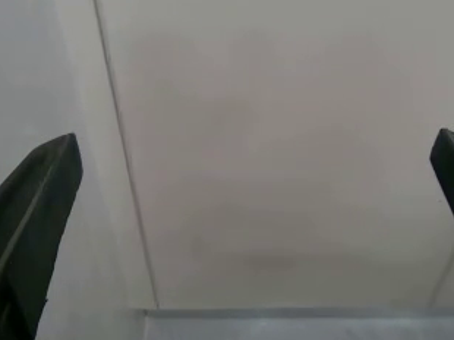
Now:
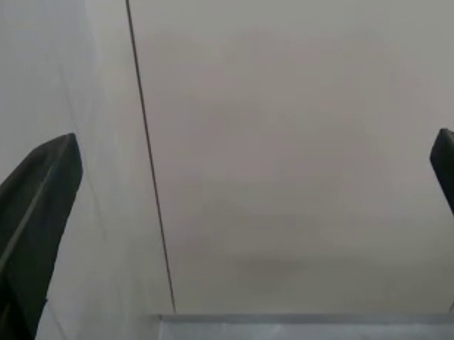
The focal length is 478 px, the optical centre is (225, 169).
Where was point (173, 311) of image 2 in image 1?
[156, 306]
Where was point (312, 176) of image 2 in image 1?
[289, 172]
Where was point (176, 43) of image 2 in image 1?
[148, 42]
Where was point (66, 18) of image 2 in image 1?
[37, 18]
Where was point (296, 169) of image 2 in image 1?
[272, 165]
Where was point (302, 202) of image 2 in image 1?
[280, 198]
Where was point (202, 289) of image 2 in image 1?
[187, 285]
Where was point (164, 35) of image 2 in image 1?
[136, 35]
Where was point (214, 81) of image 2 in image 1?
[187, 79]
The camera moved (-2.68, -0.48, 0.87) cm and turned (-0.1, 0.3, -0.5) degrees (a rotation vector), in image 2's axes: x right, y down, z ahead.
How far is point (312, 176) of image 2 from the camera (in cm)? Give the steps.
Same point in image 1: (289, 172)
Lens distortion: small
Without the rotation = (289, 172) rotated by (0.1, -0.3, 0.5) degrees = (286, 172)
Disparity in x = 286 - 312 = -26 px
Pixels from centre = 286 - 225 = 61 px
Depth = (focal length * move right - pixels from centre * move ahead) / disparity = (478 * (-2.68) - 61 * 0.87) / (-26) = (-1281.04 - 53.07) / (-26) = -1334.11 / (-26) = 51.3 cm
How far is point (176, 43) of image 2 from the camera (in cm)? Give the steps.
Same point in image 1: (148, 42)
Lens distortion: small
Without the rotation = (148, 42) rotated by (0.1, -0.3, 0.5) degrees = (147, 40)
Disparity in x = 147 - 176 = -29 px
Pixels from centre = 147 - 225 = -78 px
Depth = (focal length * move right - pixels from centre * move ahead) / disparity = (478 * (-2.68) - (-78) * 0.87) / (-29) = (-1281.04 - (-67.86)) / (-29) = -1213.18 / (-29) = 41.8 cm
